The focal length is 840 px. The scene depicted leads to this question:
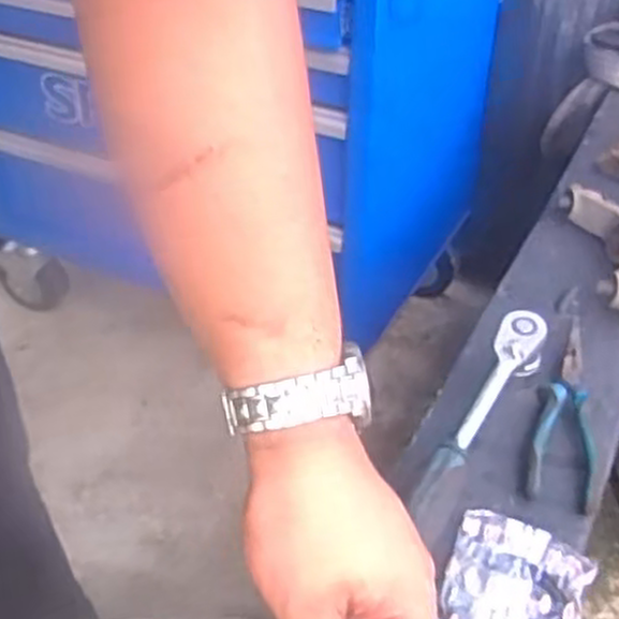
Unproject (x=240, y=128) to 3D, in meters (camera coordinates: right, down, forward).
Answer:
(-0.029, -0.075, 0.342)

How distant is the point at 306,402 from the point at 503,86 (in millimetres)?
1105

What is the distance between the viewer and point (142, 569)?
109.1cm

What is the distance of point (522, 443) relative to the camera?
24.62 inches

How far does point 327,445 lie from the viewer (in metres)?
0.348

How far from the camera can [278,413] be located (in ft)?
1.131

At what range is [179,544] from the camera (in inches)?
43.84

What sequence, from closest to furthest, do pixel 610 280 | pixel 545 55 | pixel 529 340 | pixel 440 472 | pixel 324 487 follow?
1. pixel 324 487
2. pixel 440 472
3. pixel 529 340
4. pixel 610 280
5. pixel 545 55

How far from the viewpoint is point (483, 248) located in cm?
146.0

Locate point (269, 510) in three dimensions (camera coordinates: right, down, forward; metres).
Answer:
(-0.016, 0.080, 0.341)

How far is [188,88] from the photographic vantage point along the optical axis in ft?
1.118

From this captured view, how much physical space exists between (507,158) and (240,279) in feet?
3.675

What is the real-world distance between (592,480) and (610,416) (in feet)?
0.268

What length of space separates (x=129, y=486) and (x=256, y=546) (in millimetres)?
888

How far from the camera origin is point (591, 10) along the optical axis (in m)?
1.212

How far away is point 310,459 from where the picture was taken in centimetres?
34.3

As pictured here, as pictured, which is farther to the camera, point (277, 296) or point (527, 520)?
point (527, 520)

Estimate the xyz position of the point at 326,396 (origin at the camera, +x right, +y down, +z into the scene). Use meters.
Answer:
(0.007, 0.036, 0.351)

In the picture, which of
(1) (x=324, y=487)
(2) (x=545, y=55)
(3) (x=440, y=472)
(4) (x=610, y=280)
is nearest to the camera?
(1) (x=324, y=487)

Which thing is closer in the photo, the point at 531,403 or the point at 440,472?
the point at 440,472

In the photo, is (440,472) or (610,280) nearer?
(440,472)

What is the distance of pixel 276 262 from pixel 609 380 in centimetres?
43.6

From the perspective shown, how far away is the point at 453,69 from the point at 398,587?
3.535ft
